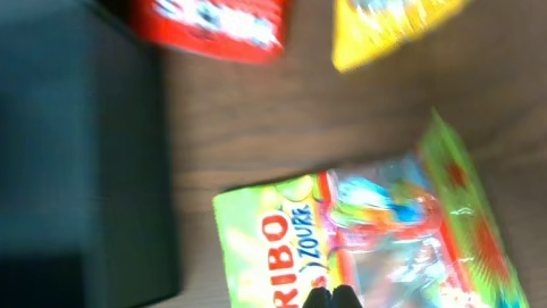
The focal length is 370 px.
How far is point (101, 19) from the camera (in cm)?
21.9
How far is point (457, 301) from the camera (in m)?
0.216
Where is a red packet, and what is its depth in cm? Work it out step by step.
Pixel: (213, 16)
Edges: (134, 19), (283, 19)
Size in pixels = 283 - 134 = 149 px
Actual size: about 11.2 cm
Distance from the camera = focal length * actual size / size in pixels = 370 * 11.2 / 149 = 27.8 cm
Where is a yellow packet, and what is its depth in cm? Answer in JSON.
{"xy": [390, 9], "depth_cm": 23.7}
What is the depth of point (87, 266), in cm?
27.3
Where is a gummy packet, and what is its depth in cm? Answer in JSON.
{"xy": [378, 226], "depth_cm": 22.9}
